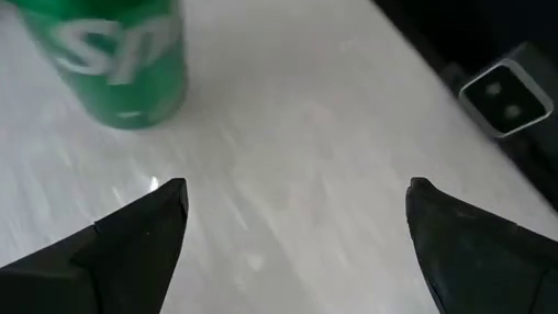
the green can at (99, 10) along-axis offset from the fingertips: 29 millimetres.
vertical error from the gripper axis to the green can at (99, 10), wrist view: Up by 55 millimetres.
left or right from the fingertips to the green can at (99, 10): Left.
